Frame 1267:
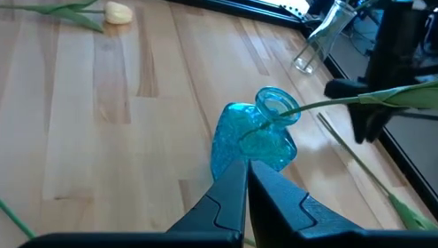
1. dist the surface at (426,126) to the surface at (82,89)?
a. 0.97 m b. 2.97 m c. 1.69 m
b
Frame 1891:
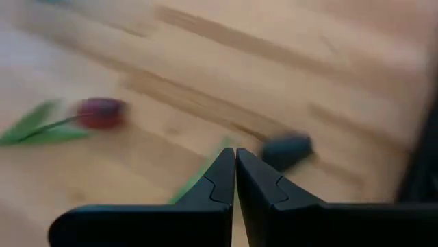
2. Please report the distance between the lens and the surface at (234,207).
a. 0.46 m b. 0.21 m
b
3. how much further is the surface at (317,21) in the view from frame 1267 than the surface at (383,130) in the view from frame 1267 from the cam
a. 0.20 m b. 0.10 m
a
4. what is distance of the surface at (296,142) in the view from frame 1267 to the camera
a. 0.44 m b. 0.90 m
a
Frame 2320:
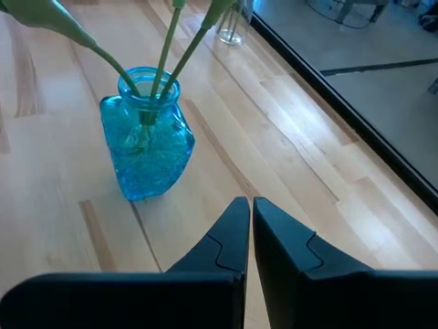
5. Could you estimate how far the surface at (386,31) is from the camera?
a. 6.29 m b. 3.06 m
b
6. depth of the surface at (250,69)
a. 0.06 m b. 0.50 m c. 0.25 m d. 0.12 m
b
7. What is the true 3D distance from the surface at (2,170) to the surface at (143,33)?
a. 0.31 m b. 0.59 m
a
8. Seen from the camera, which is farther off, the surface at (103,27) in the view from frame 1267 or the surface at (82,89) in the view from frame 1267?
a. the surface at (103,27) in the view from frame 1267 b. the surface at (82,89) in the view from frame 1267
a
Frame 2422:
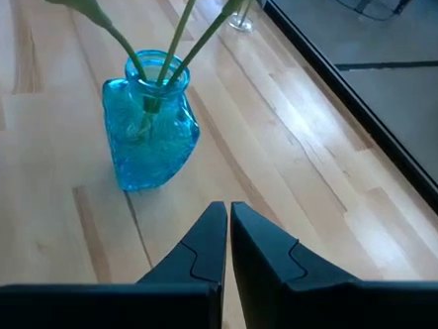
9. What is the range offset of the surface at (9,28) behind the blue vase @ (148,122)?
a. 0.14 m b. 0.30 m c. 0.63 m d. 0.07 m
a
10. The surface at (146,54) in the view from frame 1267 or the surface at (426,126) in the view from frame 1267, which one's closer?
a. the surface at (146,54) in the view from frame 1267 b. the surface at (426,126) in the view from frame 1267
a
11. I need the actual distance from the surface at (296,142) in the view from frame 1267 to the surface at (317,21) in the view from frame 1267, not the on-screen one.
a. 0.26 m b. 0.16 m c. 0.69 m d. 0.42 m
d
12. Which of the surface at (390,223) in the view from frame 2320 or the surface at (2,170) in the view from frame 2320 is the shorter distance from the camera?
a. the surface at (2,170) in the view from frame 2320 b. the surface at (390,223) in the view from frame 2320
a
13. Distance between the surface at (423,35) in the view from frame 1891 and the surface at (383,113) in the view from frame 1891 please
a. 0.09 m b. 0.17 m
a
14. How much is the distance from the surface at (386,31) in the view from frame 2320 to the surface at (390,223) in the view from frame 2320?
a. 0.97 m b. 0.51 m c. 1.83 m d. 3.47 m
d
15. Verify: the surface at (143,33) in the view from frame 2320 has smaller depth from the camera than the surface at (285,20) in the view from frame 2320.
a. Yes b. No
a
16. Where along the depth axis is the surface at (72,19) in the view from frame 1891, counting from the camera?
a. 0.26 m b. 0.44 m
a
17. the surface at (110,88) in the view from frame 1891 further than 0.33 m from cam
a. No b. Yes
a
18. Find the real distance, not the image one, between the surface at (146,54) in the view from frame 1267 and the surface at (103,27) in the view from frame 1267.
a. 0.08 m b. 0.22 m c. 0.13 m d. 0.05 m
a
